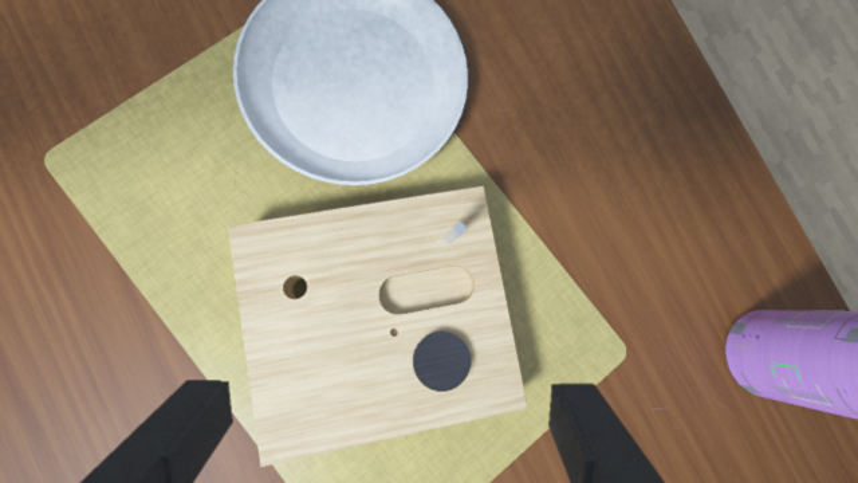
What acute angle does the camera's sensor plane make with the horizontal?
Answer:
around 10°
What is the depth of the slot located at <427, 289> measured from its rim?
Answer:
around 1.2 cm
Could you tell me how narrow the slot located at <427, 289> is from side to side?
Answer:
around 2.6 cm
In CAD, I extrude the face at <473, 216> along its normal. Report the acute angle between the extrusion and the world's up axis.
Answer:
around 0°
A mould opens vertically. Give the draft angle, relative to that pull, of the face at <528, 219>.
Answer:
around 85°
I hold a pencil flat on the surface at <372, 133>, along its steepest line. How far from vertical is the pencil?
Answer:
around 90°
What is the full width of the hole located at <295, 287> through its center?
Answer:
around 1.6 cm
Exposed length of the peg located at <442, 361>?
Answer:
around 0.6 cm
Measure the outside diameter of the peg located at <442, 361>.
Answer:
around 3.8 cm
